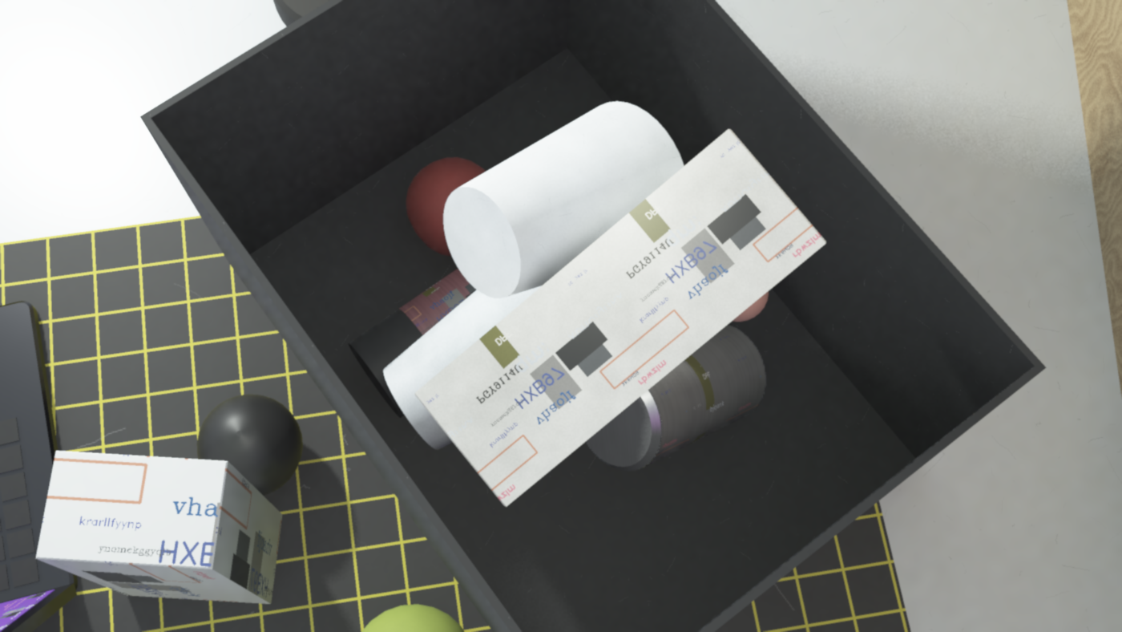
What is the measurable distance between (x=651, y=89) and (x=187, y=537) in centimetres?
42.3

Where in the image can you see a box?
[160,527]

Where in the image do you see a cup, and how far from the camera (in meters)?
(556,198), 0.654 meters

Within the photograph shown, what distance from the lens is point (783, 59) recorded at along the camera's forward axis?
3.188ft

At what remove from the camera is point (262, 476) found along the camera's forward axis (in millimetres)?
807

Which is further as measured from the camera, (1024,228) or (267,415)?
(1024,228)

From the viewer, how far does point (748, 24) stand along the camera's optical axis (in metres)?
0.98

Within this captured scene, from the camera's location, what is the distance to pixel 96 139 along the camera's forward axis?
3.076ft

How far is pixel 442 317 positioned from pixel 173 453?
20.7 cm

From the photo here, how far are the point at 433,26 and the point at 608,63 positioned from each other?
6.01 inches

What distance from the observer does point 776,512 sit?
85.6 cm

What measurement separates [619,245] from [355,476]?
0.32 metres

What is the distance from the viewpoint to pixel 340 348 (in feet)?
2.91

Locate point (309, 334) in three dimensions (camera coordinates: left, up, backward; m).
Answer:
(0.174, -0.012, -0.889)

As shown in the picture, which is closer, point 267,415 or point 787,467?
point 267,415

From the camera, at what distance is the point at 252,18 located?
973mm

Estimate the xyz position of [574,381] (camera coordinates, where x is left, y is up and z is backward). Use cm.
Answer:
(-0.7, -3.2, -63.7)

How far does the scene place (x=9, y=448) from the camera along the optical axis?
849mm

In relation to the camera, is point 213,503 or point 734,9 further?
point 734,9
